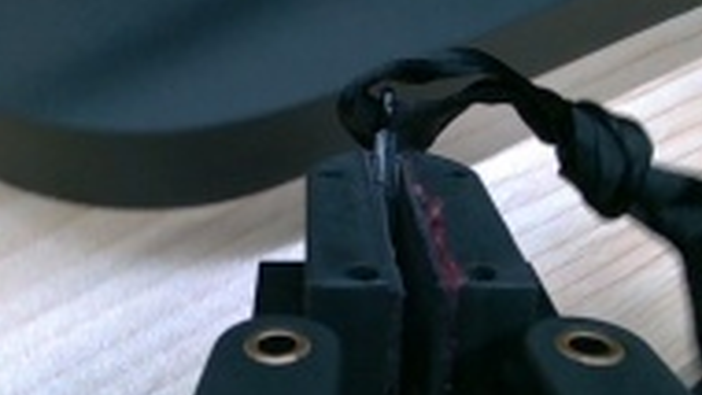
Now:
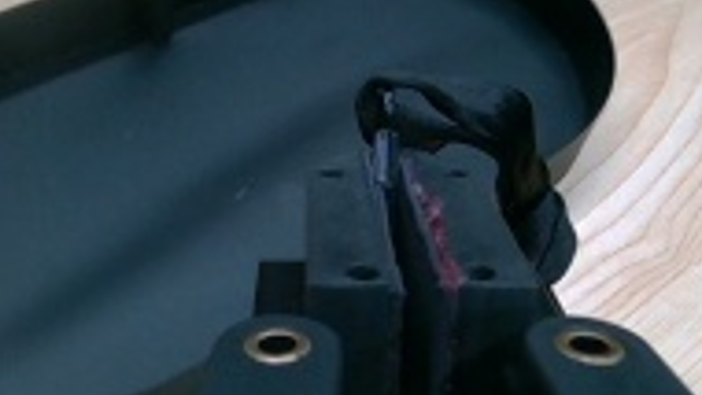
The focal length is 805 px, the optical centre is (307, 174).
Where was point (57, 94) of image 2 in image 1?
out of view
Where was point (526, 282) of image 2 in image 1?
on the gripper
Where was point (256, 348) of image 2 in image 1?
on the gripper
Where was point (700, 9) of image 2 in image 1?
out of view
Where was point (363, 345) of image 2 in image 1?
on the gripper
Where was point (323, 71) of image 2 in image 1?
out of view
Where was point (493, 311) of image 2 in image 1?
on the gripper
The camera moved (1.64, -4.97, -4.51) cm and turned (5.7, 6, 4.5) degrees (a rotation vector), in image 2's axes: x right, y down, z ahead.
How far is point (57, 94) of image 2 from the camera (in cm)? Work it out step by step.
Same point in image 1: out of view, so can't triangulate
Depth ≈ 29.8 cm
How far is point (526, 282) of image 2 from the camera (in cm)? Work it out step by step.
Same point in image 1: it moves with the camera, so can't triangulate
Depth ≈ 7.9 cm
